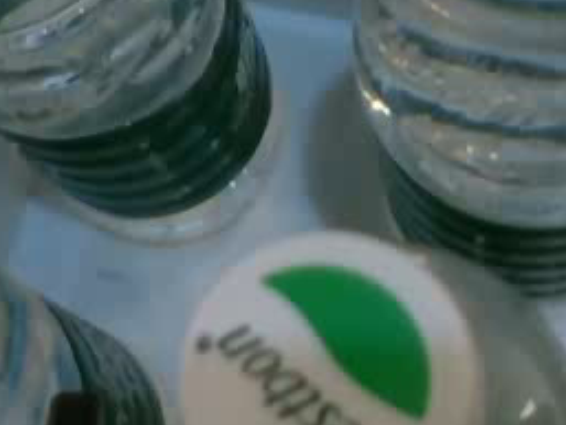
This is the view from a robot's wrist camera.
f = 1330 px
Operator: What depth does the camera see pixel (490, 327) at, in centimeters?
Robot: Its depth is about 17 cm.
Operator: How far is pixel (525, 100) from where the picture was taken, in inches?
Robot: Looks like 8 in.
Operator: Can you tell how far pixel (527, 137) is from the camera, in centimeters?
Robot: The camera is 20 cm from pixel (527, 137).
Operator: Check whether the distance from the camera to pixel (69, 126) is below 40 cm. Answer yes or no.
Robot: yes
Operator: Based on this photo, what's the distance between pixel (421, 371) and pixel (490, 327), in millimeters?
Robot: Just about 30 mm.
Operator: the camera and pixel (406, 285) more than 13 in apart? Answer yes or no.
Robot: no
